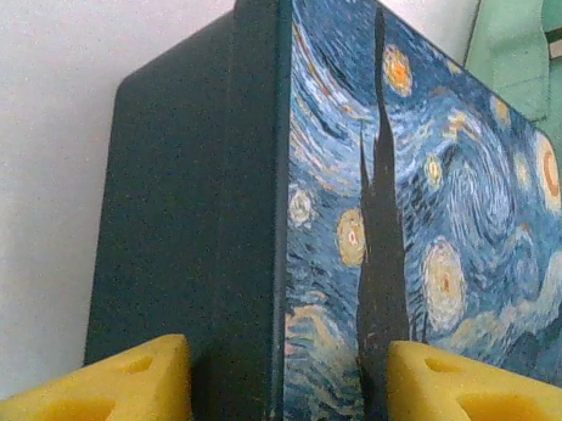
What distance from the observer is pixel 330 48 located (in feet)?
0.306

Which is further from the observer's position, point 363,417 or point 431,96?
point 431,96

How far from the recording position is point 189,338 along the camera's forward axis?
3.62 inches

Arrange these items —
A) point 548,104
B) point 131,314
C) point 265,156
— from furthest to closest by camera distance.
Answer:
point 548,104, point 131,314, point 265,156

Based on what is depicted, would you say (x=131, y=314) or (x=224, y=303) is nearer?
(x=224, y=303)

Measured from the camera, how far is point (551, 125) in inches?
10.23

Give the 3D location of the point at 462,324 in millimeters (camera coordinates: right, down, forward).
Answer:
(45, 28, 119)

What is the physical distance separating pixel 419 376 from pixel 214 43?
79 millimetres

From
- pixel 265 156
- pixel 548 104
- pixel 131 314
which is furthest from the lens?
pixel 548 104

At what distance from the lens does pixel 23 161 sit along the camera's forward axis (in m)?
0.123

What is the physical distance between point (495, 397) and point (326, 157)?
47mm

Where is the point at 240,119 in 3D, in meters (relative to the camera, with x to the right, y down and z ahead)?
(-0.008, -0.017, 0.089)

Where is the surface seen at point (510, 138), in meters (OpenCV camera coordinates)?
(0.077, -0.024, 0.159)

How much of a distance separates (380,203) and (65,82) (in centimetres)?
9.4

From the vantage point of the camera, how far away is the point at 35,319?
0.121m

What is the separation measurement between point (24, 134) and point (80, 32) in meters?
0.036

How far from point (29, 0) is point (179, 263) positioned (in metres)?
0.088

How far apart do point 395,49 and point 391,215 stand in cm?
4.1

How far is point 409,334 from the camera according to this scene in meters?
0.102

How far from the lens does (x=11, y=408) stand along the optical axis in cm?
6.8

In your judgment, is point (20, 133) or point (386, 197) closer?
point (386, 197)

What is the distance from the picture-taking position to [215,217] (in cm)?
9.3

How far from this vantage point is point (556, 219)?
0.602 feet
